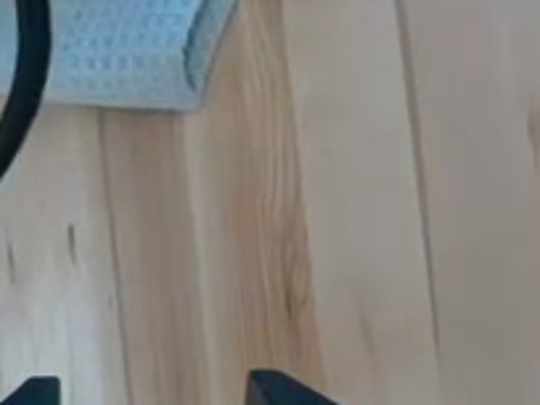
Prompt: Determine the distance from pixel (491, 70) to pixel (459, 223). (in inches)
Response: 2.4 inches

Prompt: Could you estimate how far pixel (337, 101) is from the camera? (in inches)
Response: 14.1 inches

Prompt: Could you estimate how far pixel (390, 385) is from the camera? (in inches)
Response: 13.7 inches

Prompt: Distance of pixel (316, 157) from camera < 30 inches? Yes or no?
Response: yes

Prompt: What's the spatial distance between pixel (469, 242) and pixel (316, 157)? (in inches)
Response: 2.6 inches

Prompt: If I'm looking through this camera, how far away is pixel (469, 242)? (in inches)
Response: 14.0 inches

